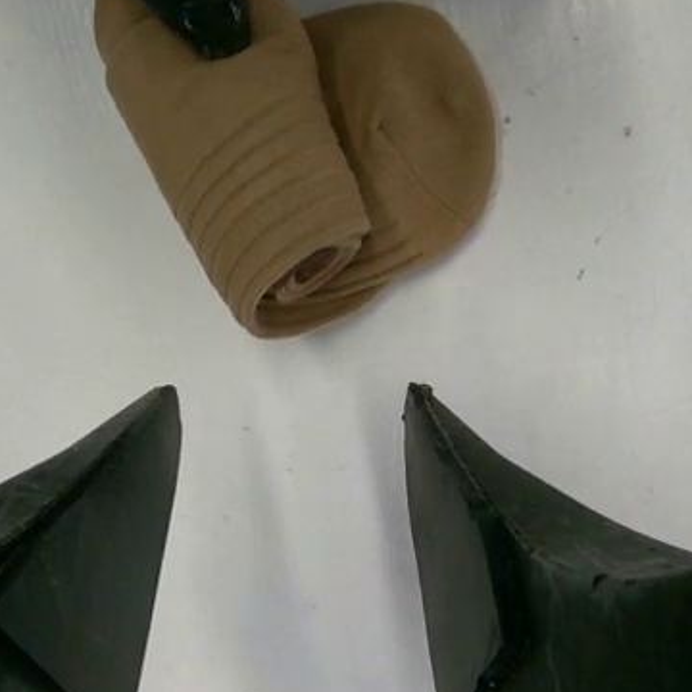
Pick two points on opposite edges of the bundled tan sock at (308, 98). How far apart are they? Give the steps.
Physical span ~ 8.7 cm
Opposite edges: (156, 181), (447, 24)
Span in the image = sqrt((447 - 156)**2 + (181 - 24)**2) = 331 px
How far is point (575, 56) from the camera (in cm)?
20.0
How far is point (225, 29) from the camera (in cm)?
17.5
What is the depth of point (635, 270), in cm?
20.6
